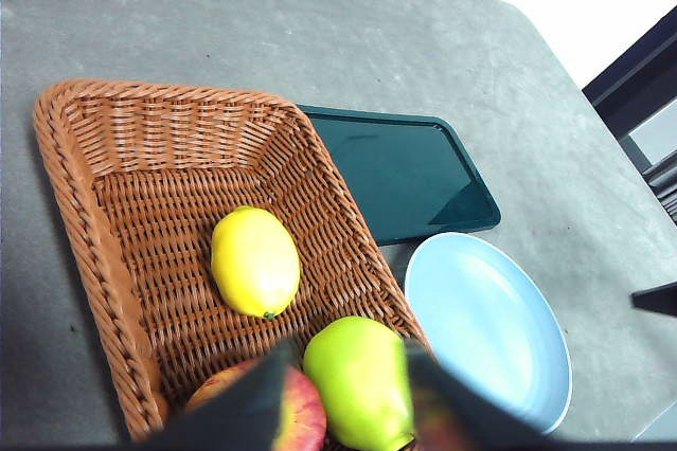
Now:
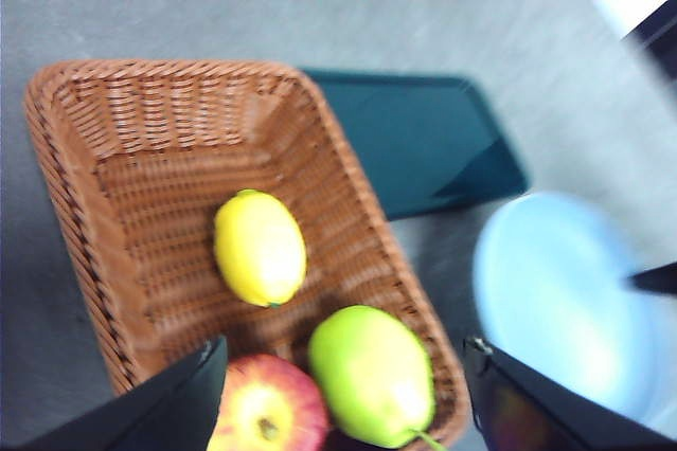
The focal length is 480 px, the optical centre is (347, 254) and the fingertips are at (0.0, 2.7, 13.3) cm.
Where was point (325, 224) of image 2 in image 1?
[316, 243]
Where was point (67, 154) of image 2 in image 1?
[74, 163]
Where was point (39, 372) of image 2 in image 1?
[32, 380]
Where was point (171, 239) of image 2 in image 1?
[166, 254]
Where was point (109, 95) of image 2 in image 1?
[113, 114]
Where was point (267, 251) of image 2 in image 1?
[265, 261]
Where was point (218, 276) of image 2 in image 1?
[213, 290]
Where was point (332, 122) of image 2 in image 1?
[321, 149]
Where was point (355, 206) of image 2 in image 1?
[345, 225]
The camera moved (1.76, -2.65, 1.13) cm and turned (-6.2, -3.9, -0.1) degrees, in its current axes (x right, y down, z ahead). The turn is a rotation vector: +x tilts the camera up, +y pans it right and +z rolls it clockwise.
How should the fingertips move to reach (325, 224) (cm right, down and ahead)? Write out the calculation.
Match in image 1: (316, 243)
Lens distortion: small
Corrected for the turn = (316, 243) rotated by (6.2, 3.9, 0.1) degrees = (349, 191)
Disparity in y = 191 − 224 = -33 px
Pixels from centre = 191 − 254 = -63 px
Depth = (focal length × move down − pixels from centre × move ahead) ÷ disparity = (480 × (-2.65) − (-63) × 1.13) ÷ (-33) = (-1272 − (-71.19)) ÷ (-33) = -1200.81 ÷ (-33) = 36.4 cm
Right of the camera = (x − centre x) × depth ÷ focal length = (325 − 347) × 36.4 ÷ 480 = -1.7 cm
Down from the camera = (y − centre y) × depth ÷ focal length = (224 − 254) × 36.4 ÷ 480 = -2.3 cm
Offset = (right, down, depth) − fingertips = (-1.7, -2.3, 36.4) − (0.0, 2.7, 13.3) = (-1.7, -5.0, 23.1) cm
Between the fingers? no
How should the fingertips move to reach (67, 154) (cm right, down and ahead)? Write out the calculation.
Match in image 1: (74, 163)
Lens distortion: small
Corrected for the turn = (74, 163) rotated by (6.2, 3.9, 0.1) degrees = (109, 112)
Disparity in x = 109 − 67 = 42 px
Pixels from centre = 109 − 347 = -238 px
Depth = (focal length × move right − pixels from centre × move ahead) ÷ disparity = (480 × 1.76 − (-238) × 1.13) ÷ 42 = (844.8 − (-268.94)) ÷ 42 = 1113.74 ÷ 42 = 26.5 cm
Right of the camera = (x − centre x) × depth ÷ focal length = (67 − 347) × 26.5 ÷ 480 = -15.5 cm
Down from the camera = (y − centre y) × depth ÷ focal length = (154 − 254) × 26.5 ÷ 480 = -5.5 cm
Offset = (right, down, depth) − fingertips = (-15.5, -5.5, 26.5) − (0.0, 2.7, 13.3) = (-15.5, -8.2, 13.2) cm
Between the fingers? no
